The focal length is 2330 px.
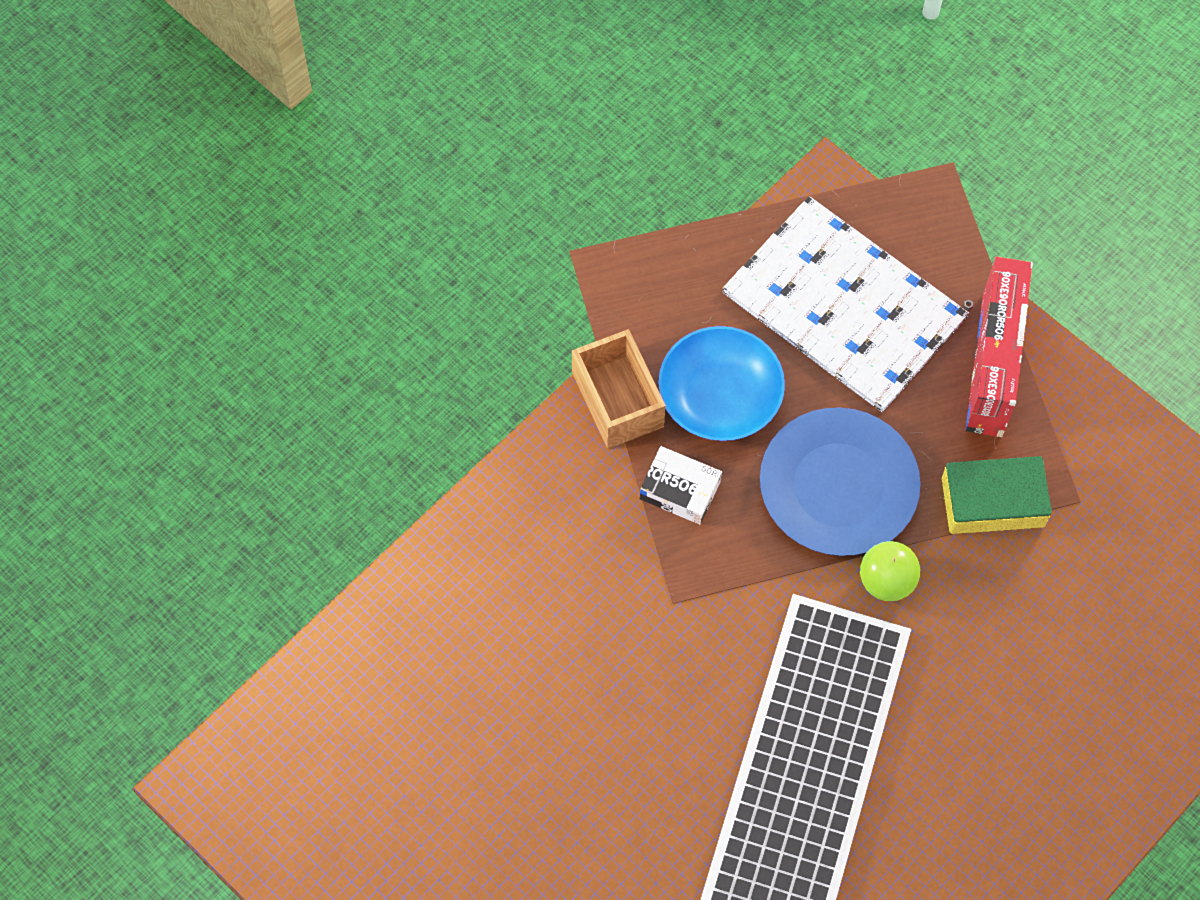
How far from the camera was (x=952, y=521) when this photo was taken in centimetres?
250.5

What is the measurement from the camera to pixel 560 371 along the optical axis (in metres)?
3.63

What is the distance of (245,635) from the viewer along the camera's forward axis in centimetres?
345.1

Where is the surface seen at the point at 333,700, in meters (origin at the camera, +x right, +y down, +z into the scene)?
(-0.280, 0.263, 2.450)

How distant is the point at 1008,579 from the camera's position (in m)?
2.51

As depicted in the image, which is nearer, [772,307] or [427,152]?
[772,307]

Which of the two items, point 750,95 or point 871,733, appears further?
point 750,95

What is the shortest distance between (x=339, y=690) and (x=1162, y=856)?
4.667 ft

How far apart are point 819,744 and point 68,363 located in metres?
1.67

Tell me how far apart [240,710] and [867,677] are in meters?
0.66

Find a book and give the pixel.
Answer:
[845,303]

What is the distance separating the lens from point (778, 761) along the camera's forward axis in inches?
94.84

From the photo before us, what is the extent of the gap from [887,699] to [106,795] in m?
1.38

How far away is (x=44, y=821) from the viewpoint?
333.7cm

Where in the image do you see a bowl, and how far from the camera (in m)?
(721, 383), 2.594 m

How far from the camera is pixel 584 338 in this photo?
3.65 m

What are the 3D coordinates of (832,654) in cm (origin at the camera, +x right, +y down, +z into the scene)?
(24.5, 21.5, 245.6)

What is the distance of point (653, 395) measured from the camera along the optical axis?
8.318 feet

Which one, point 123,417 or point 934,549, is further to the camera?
point 123,417
